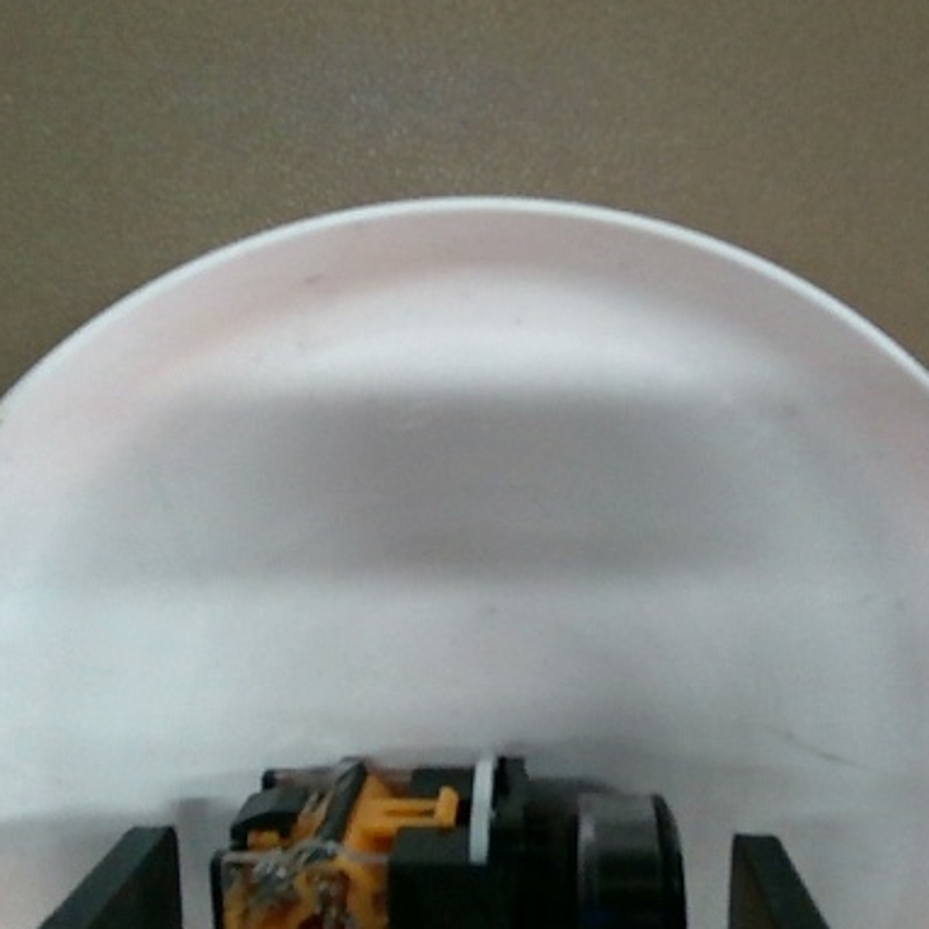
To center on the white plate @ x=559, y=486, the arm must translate right.
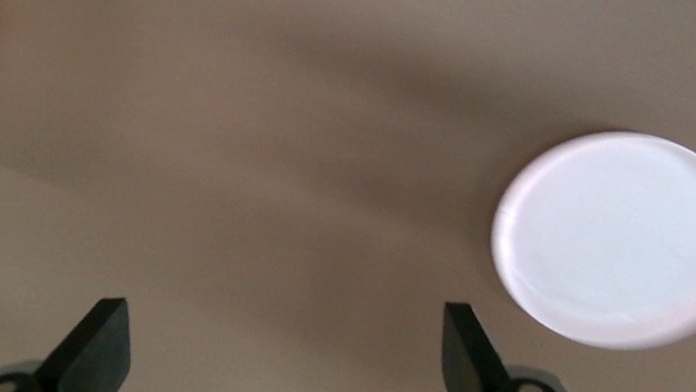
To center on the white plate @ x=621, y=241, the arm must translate right.
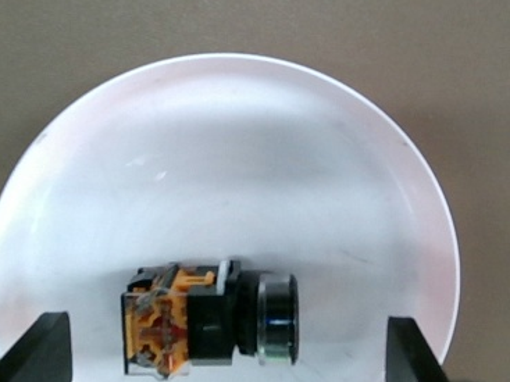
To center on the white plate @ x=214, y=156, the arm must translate left.
